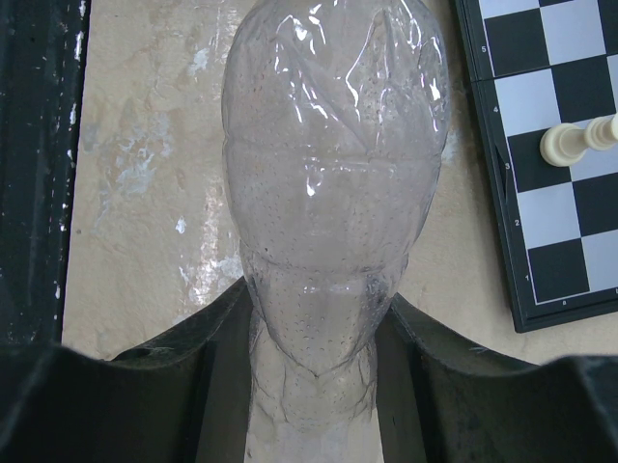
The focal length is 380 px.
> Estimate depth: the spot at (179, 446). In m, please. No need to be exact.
0.07m
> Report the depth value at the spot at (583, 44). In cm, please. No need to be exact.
23cm
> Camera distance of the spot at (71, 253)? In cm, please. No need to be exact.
25cm
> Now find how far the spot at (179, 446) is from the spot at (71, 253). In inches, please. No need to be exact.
9in
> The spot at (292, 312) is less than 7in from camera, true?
Yes
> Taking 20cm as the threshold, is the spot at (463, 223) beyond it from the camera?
Yes
